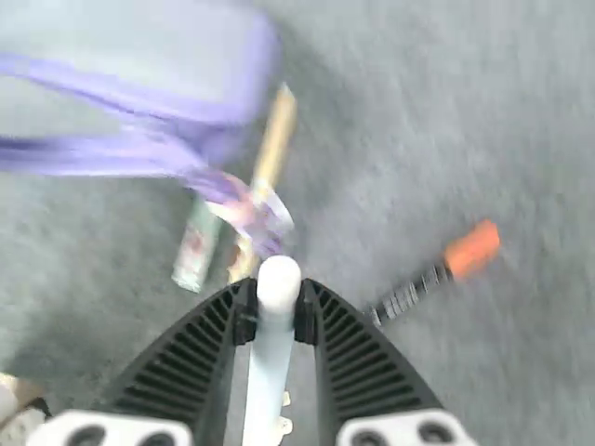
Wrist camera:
foreground pick, the point at (415, 167) vs the white pen at pixel (276, 282): the white pen at pixel (276, 282)
the point at (438, 337) depth (from camera): 28.6cm
distance camera to the point at (399, 213): 30.1cm
viewer distance to the point at (496, 368): 28.1cm
camera range to the point at (337, 112): 31.4cm
